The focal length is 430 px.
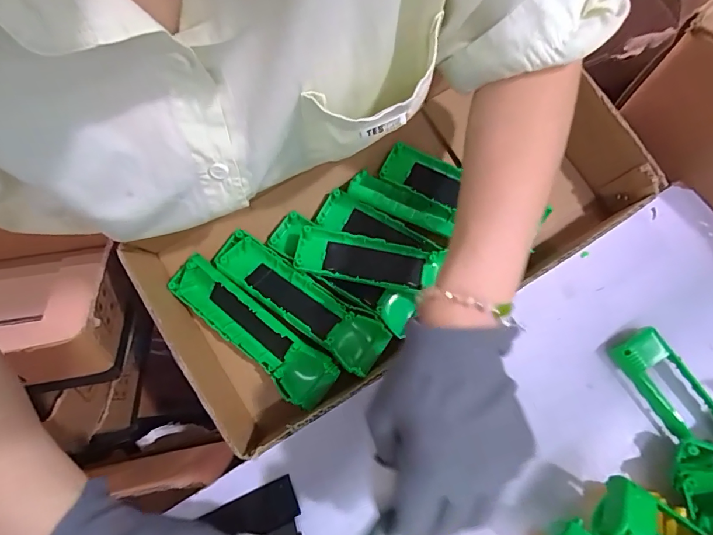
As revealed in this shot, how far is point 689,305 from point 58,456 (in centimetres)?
50.6

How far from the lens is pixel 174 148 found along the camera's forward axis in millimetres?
247

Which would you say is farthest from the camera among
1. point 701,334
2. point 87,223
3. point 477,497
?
point 701,334

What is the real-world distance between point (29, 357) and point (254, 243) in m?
0.212

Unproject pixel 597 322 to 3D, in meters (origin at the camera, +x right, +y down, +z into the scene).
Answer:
(0.213, 0.048, 0.384)

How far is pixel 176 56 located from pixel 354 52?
3.74 inches

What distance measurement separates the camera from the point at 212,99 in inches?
9.36

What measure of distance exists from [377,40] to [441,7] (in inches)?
1.46

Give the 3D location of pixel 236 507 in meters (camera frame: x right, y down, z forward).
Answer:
(-0.090, 0.181, 0.328)

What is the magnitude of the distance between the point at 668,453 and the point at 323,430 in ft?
0.902

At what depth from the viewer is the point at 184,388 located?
26.93 inches

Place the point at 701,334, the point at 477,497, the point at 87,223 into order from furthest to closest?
1. the point at 701,334
2. the point at 87,223
3. the point at 477,497

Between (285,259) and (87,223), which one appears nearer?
(87,223)

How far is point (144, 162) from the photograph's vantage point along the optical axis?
0.251 m

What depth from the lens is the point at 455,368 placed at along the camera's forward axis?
0.229 meters

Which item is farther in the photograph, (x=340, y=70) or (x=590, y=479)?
(x=590, y=479)

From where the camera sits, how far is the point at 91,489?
26.8cm

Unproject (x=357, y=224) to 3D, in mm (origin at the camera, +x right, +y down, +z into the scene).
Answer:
(1, -44, 441)

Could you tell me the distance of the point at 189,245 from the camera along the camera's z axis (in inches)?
16.21

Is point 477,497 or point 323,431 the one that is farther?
point 323,431

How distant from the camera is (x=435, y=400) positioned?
0.717 ft

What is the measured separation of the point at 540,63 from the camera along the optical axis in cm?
26.0

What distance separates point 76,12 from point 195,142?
0.306 ft
